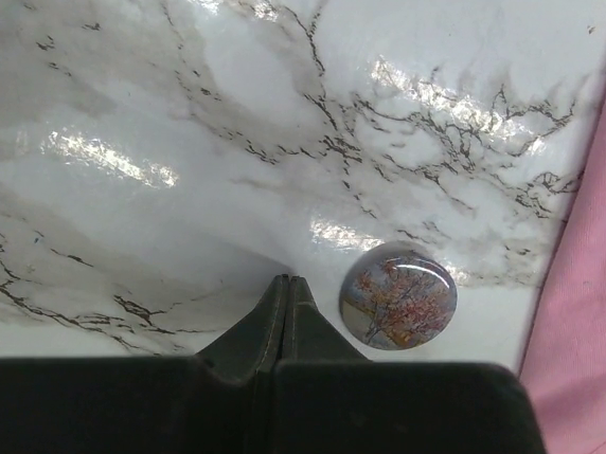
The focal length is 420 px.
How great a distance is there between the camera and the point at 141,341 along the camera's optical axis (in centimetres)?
15.2

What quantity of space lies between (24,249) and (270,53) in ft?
0.329

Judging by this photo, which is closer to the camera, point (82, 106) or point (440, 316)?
point (82, 106)

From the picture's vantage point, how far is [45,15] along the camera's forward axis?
0.369ft

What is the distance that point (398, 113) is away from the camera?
135 millimetres

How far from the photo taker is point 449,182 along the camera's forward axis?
0.146m

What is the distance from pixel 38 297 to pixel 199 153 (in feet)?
0.247

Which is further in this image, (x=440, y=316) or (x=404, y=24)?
(x=440, y=316)

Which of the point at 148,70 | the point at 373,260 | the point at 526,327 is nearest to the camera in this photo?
the point at 148,70

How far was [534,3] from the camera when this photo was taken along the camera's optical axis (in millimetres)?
128

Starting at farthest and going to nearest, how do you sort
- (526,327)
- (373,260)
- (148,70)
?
(526,327)
(373,260)
(148,70)

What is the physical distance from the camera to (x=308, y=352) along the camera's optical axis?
81 millimetres

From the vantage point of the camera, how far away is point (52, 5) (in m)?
0.112

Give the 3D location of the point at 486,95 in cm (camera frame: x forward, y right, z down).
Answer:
(13.7, 6.1, -4.3)

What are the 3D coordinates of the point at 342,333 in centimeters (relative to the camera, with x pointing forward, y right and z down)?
(16.4, 1.6, 4.3)

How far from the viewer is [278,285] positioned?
134mm

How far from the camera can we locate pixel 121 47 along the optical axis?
0.118 metres

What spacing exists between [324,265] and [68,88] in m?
0.098

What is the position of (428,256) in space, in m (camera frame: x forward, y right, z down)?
(0.156, 0.047, 0.011)

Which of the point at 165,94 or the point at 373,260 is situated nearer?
the point at 165,94

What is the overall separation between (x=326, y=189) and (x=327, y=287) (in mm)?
38

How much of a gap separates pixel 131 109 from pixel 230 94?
0.096 feet

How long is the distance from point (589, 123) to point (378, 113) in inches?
3.05
